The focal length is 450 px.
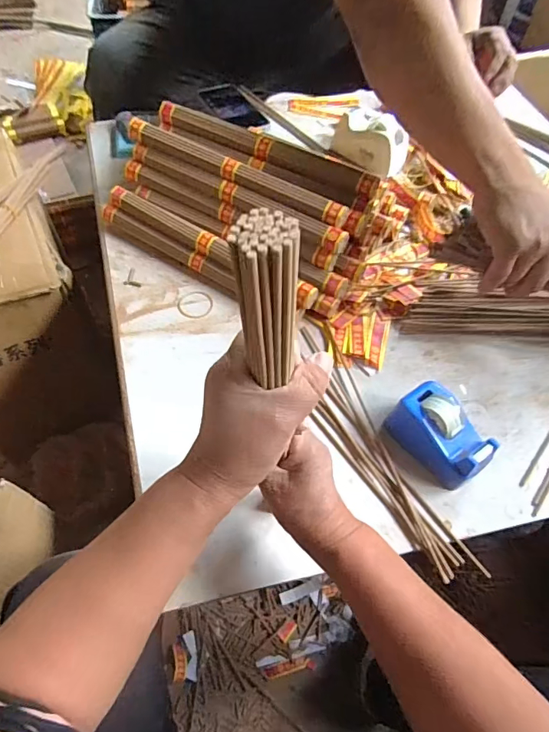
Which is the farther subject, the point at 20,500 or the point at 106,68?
the point at 106,68

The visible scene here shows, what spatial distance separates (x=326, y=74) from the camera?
988mm

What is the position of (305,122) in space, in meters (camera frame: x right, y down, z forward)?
(0.048, -0.416, 0.855)

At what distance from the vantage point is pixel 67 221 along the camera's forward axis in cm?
116.2

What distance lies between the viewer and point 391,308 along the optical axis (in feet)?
1.955

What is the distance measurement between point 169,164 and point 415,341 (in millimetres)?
398

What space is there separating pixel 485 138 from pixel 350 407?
0.295 m

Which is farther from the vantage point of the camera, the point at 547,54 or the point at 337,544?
the point at 547,54

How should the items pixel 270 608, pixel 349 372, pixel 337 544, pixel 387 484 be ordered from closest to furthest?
pixel 337 544 < pixel 387 484 < pixel 349 372 < pixel 270 608

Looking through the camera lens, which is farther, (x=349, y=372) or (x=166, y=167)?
(x=166, y=167)

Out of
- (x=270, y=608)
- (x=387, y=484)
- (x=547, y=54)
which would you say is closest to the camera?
(x=387, y=484)

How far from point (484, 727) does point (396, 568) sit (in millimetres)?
99

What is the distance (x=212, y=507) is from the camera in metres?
0.263

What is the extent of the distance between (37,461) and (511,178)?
0.829m

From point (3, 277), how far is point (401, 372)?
549mm

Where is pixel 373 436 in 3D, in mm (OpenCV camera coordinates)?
(104, 78, 490)

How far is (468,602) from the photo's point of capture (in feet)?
2.636

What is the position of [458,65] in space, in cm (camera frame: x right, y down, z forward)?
(17.6, -28.9, 50.3)

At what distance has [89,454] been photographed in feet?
2.900

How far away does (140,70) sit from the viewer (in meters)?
0.833

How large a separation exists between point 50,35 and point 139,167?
1.843 m

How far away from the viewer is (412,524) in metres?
0.436

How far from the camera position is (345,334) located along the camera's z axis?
568 mm
